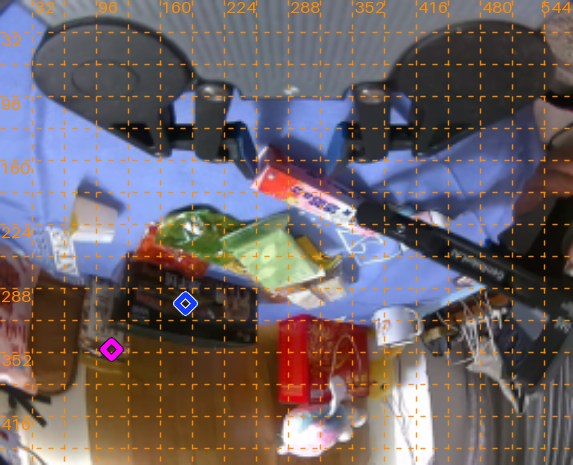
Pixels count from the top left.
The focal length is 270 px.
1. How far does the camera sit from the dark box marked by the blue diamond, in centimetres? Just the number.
30.0
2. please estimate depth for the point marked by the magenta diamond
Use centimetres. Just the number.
32.1
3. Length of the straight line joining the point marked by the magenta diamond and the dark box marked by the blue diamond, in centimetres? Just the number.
18.5
